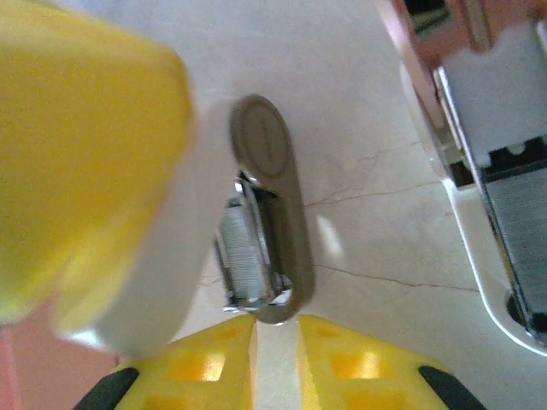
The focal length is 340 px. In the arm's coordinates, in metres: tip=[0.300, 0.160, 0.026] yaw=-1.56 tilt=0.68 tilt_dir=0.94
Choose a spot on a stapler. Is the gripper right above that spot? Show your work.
Stapler: at (473, 67)
Spot straight below the gripper: (277, 330)
Offset right in the image ≈ 0.047 m
Offset up in the image ≈ 0.060 m
Image right, in the arm's axes = (cos(yaw), sin(yaw)) = (cos(-1.56), sin(-1.56)) = (0.011, -1.000)
Image up, in the arm's axes = (-sin(yaw), cos(yaw)) = (1.000, 0.011)
Move = offset right × image right + offset up × image up = 0.047 × (0.011, -1.000) + 0.060 × (1.000, 0.011) = (0.061, -0.046) m
Goal = tip + move = (0.300, 0.160) + (0.061, -0.046) = (0.361, 0.114) m
Distance to move = √(0.061² + (-0.046)²) = 0.076 m
Lined up (within 0.02 m)? 0.076 ≥ 0.02, so no
